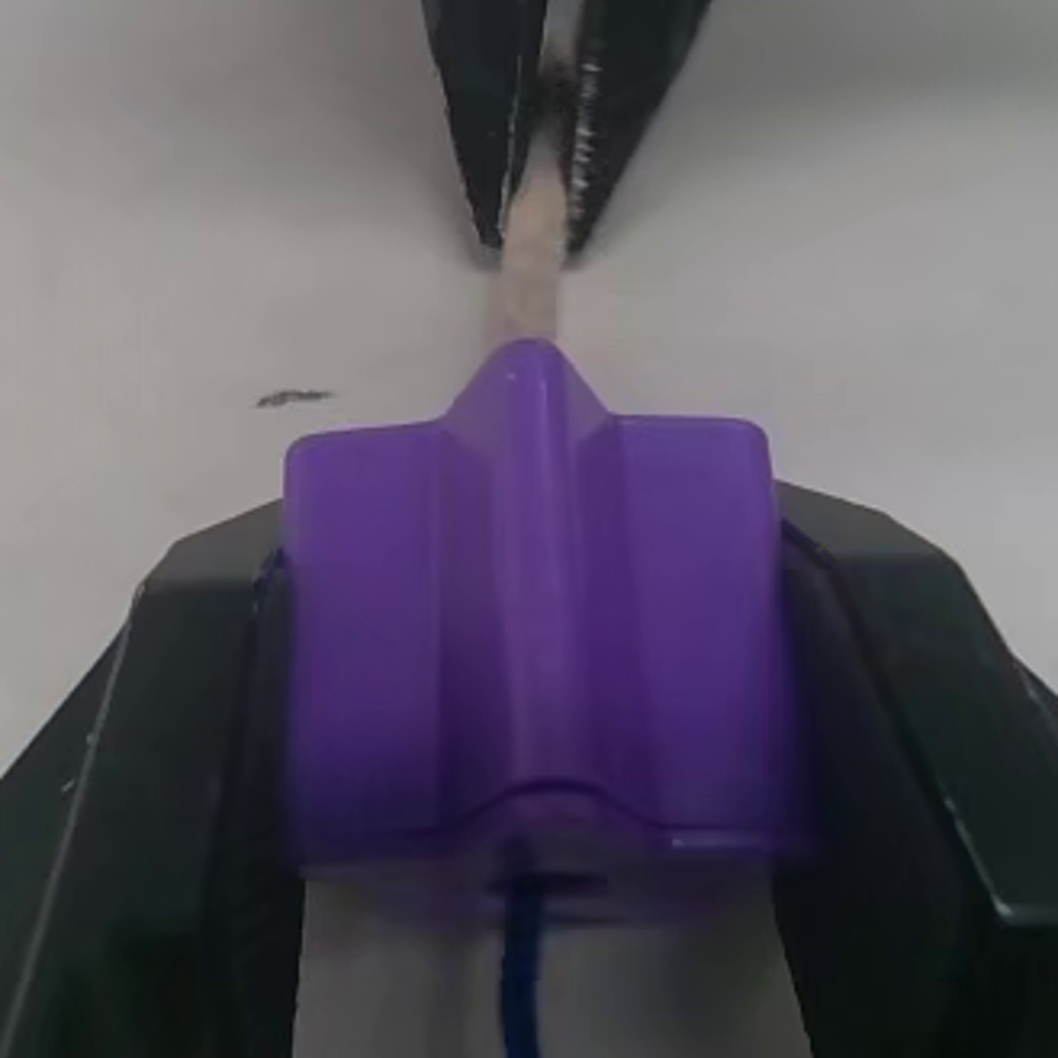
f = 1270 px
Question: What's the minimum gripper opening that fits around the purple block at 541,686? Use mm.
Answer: About 29 mm.

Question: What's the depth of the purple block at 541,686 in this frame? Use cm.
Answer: About 6.7 cm.

